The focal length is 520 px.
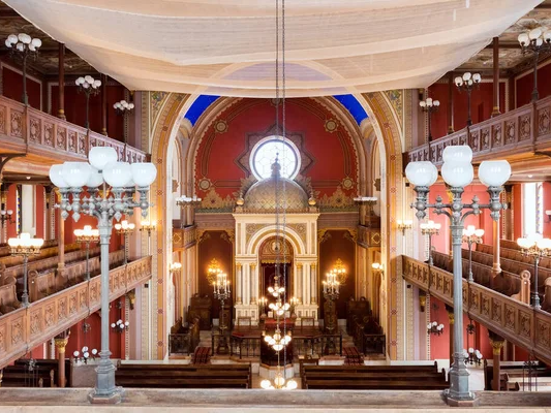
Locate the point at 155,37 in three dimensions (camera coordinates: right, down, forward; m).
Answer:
(-2.09, -2.95, 8.99)

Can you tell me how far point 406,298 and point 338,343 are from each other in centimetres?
416

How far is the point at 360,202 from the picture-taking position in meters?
23.8

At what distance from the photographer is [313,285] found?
23164mm

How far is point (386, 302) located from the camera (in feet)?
63.4

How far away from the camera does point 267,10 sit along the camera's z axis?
7906 mm

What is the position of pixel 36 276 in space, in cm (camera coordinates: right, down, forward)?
(-530, 155, 1137)

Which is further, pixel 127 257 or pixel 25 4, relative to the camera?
pixel 127 257

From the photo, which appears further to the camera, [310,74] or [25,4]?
[310,74]

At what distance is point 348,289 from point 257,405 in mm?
21297

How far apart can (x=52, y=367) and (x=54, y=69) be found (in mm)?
10244

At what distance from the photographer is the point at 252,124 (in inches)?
972

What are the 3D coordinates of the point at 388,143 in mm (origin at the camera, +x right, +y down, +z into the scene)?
(4055, -2290, 18804)

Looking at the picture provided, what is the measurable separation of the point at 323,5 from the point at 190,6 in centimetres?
195

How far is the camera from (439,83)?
62.2 ft

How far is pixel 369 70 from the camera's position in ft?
37.7

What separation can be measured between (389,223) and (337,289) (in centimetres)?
450

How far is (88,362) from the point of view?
1915cm

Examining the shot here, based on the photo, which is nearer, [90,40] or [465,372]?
[465,372]

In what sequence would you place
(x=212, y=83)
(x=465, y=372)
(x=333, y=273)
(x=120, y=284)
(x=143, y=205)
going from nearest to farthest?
(x=465, y=372) < (x=143, y=205) < (x=212, y=83) < (x=120, y=284) < (x=333, y=273)

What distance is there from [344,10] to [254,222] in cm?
1575

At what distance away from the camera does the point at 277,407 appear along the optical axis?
3.85 meters

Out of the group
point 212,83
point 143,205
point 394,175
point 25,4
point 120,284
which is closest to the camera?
point 143,205
